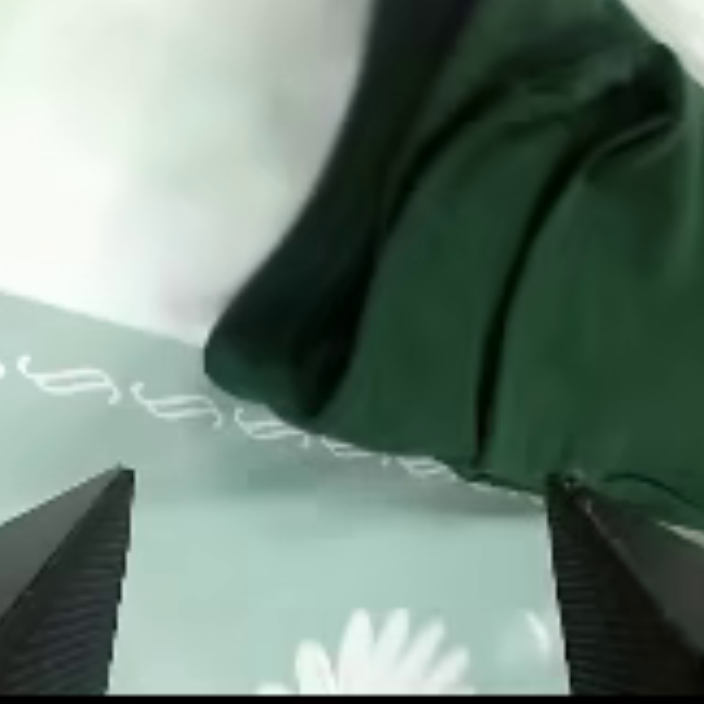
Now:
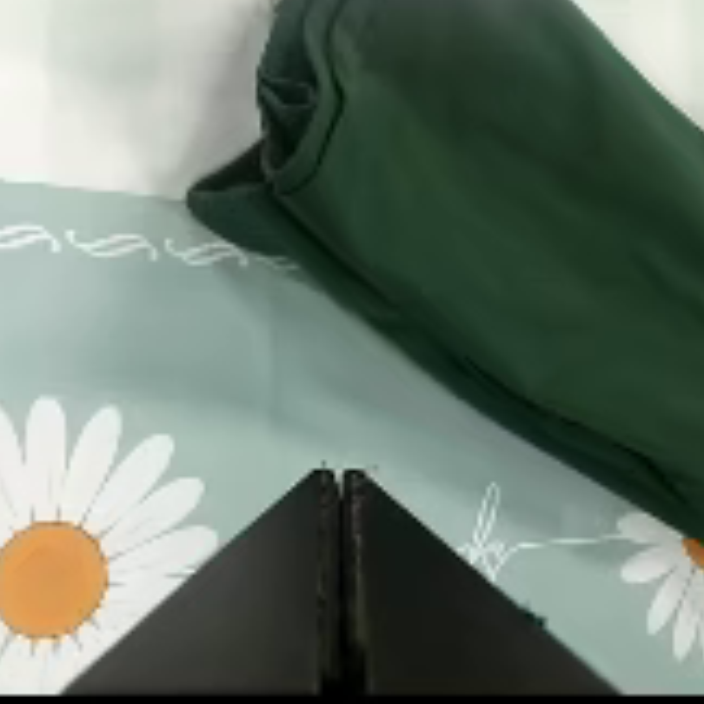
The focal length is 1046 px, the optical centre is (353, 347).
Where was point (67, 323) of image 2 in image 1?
[434, 548]
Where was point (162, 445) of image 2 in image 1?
[457, 655]
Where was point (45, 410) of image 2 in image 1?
[395, 620]
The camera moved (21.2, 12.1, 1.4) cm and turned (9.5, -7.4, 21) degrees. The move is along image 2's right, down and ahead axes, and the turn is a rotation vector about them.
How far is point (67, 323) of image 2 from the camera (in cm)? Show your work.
In image 1: (434, 548)
Lens distortion: small
Corrected for the turn = (434, 548) rotated by (-9.5, 7.4, -21) degrees = (681, 667)
Parallax in x = 681 - 67 = 614 px
Pixels from centre = 681 - 353 = 328 px
Depth = (focal length * move right - pixels from centre * move ahead) / parallax = (1046 * 21.2 - 328 * 1.4) / 614 = (22175.2 - 459.2) / 614 = 21716 / 614 = 35.4 cm
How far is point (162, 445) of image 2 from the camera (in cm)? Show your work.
In image 1: (457, 655)
Lens distortion: small
Corrected for the turn = (457, 655) rotated by (-9.5, 7.4, -21) degrees = (752, 773)
Parallax in x = 752 - 162 = 590 px
Pixels from centre = 752 - 353 = 399 px
Depth = (focal length * move right - pixels from centre * move ahead) / parallax = (1046 * 21.2 - 399 * 1.4) / 590 = (22175.2 - 558.6) / 590 = 21616.6 / 590 = 36.6 cm
